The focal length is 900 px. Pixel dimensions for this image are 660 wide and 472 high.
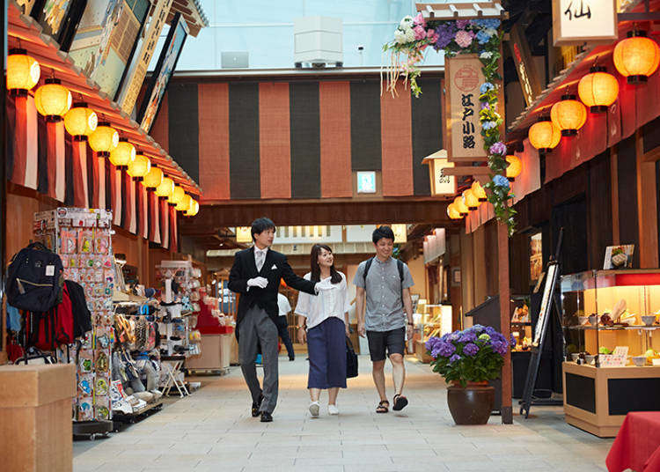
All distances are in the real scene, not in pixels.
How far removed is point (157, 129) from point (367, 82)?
12.3 feet

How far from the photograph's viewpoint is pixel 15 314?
7.12 meters

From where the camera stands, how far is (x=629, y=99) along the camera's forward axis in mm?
7809

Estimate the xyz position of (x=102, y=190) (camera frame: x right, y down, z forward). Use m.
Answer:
(-2.67, -0.53, 10.60)

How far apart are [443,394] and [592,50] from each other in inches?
213

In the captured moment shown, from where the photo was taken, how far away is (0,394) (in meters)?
4.13

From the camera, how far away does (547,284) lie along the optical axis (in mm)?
9195

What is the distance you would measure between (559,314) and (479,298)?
8939 millimetres

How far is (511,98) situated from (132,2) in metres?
5.97

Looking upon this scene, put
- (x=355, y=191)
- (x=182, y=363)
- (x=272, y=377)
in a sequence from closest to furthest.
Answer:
(x=272, y=377)
(x=182, y=363)
(x=355, y=191)

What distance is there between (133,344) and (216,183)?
6.07m

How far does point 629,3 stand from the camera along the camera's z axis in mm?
6707

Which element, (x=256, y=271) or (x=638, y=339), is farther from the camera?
(x=256, y=271)

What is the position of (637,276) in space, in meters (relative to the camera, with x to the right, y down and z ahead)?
(2.43, 0.32, 7.14)

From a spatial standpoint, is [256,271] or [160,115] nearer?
[256,271]

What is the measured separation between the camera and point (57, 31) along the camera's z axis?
9.84m

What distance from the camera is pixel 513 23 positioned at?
11453mm

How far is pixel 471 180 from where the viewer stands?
1459cm

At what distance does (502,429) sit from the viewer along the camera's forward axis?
25.6 feet

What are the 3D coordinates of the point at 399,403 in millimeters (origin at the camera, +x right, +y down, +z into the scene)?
(683, 1657, 8922)

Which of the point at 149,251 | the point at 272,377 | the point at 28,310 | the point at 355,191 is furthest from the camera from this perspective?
the point at 149,251

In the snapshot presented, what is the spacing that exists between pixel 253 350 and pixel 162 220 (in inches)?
245

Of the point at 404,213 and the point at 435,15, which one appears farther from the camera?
the point at 404,213
